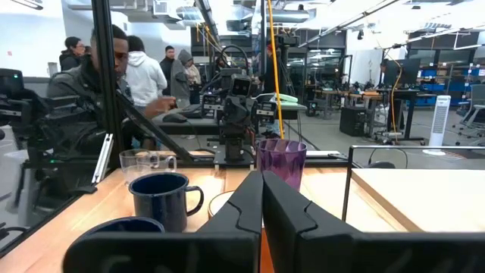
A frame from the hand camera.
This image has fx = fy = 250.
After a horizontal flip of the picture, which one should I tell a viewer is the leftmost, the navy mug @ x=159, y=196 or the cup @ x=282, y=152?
the cup
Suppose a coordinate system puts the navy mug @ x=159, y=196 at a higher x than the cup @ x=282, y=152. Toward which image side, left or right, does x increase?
left
